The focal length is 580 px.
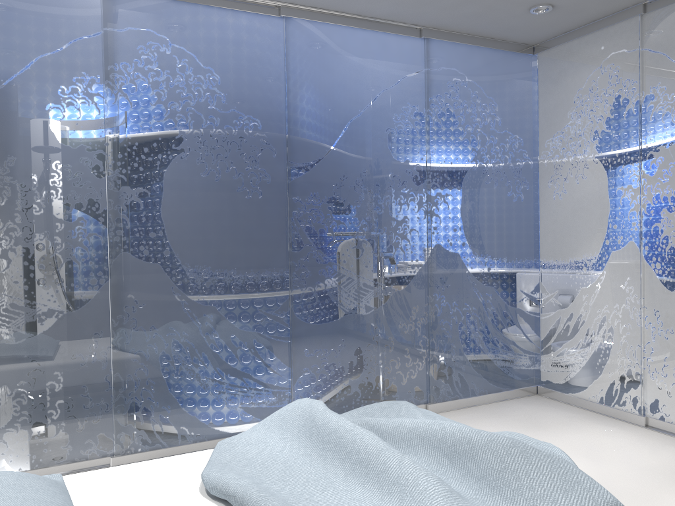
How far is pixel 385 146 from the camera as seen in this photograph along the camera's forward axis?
4.01m

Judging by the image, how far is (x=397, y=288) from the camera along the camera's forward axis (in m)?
4.07

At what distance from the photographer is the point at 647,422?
382 cm

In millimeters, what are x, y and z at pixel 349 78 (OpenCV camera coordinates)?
(77, -1162, 3880)

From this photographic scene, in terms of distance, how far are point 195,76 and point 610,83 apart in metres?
2.74

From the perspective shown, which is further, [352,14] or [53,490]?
[352,14]

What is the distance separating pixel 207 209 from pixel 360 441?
191 centimetres

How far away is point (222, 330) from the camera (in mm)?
3548

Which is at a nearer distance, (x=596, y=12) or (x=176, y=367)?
(x=176, y=367)

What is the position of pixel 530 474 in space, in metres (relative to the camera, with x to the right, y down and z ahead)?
(0.60, 0.69, 1.81)

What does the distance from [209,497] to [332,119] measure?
2.56 metres

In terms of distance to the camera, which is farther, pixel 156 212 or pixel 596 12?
pixel 596 12

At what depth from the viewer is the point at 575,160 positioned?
13.9 feet

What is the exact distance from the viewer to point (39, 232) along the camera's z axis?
123 inches

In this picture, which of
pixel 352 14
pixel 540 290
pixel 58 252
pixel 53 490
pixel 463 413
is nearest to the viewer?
pixel 53 490

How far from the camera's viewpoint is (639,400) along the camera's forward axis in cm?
385

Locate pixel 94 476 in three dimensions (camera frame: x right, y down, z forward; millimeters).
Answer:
(-891, 819, 2145)

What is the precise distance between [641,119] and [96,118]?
3.35 meters

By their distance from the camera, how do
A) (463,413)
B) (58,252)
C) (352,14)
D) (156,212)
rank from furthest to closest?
(463,413) → (352,14) → (156,212) → (58,252)

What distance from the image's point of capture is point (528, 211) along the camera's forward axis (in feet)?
15.0

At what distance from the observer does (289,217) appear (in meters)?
3.71

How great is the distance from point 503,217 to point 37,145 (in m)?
3.18

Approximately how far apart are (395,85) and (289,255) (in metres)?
1.41
